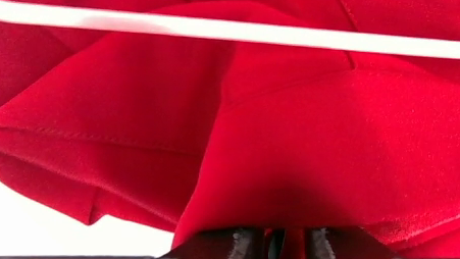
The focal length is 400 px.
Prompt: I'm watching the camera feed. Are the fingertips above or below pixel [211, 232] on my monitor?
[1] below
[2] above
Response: 2

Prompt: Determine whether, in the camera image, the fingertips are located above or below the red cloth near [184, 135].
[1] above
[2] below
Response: 2

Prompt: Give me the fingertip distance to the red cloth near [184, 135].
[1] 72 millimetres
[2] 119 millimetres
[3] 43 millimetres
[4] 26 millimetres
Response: 3

